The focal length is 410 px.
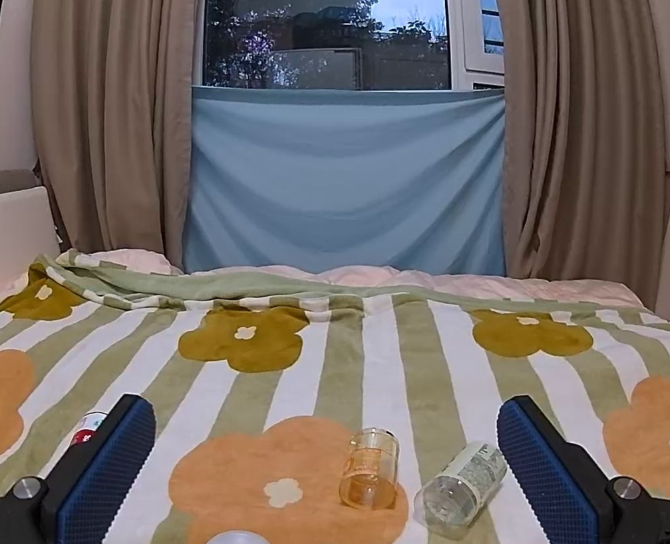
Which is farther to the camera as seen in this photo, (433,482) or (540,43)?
(540,43)

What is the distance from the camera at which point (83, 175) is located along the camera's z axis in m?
1.110

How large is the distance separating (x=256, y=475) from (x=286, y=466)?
0.038m

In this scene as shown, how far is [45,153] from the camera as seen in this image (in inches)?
41.65

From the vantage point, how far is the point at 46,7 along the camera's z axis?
92.5cm

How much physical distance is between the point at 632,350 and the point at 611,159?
786 mm

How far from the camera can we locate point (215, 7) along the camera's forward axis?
1164 millimetres

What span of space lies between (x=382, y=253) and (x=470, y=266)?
12.01 inches

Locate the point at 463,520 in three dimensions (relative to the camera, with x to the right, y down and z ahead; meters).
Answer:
(0.132, 0.250, 0.346)

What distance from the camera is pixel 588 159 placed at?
40.97 inches

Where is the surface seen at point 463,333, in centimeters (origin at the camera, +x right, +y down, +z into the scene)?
(23.2, 11.0, 70.9)

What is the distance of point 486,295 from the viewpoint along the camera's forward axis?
0.971 meters

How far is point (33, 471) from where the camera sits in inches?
14.50

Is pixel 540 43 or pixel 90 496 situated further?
pixel 540 43

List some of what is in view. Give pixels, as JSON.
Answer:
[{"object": "small amber see-through cup", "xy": [370, 470]}, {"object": "clear bottle", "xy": [460, 485]}]

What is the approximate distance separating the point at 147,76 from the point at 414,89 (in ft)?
2.726

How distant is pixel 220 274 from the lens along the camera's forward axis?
0.962 m

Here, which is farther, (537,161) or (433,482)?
(537,161)
